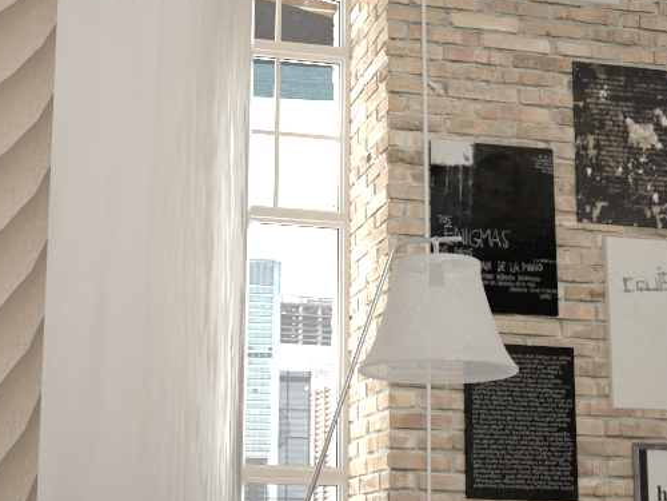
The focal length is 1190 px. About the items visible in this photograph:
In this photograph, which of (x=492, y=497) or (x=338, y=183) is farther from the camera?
(x=338, y=183)

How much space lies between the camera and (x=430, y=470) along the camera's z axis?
5.07 m

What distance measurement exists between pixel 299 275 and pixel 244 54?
18.6 ft

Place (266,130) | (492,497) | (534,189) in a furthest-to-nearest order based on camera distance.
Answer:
(266,130) > (534,189) > (492,497)

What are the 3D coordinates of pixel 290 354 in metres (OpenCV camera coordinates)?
(-0.21, 0.51, 5.77)

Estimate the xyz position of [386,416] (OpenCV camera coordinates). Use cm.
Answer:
(23, 72, 514)

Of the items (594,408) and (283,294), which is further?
(283,294)

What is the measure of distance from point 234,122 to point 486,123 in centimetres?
542

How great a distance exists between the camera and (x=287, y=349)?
577cm

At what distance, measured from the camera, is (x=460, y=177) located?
17.8ft

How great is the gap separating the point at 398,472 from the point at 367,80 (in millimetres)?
1919

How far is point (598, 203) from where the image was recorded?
5578 millimetres

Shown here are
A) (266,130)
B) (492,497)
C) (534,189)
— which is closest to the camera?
(492,497)

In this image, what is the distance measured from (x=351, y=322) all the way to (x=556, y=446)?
1.16 m

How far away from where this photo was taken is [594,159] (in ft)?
18.5

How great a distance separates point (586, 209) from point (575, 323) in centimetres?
54

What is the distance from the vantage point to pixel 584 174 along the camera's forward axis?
18.4 ft

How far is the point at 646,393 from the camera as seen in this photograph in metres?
5.39

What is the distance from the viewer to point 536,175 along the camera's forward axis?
5519 mm

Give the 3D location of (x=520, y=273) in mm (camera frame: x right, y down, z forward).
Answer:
(832, 105, 5380)

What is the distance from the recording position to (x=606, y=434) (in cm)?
533

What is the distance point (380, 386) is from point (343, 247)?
3.07 ft
